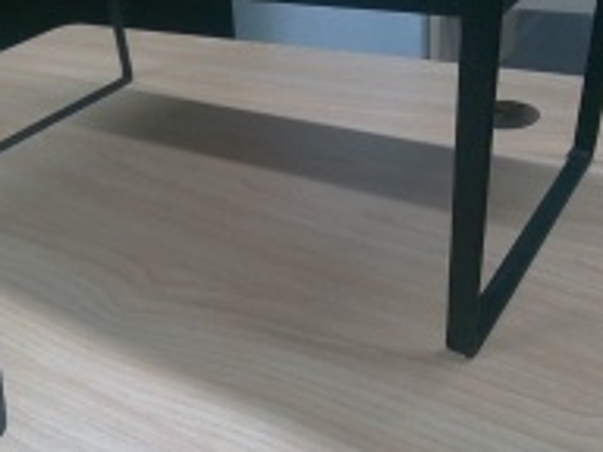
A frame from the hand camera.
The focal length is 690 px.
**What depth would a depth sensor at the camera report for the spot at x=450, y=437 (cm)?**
32.3 centimeters.

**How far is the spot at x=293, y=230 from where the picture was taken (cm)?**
49.2 centimeters.

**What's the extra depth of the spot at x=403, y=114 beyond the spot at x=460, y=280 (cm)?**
29.2 centimeters.

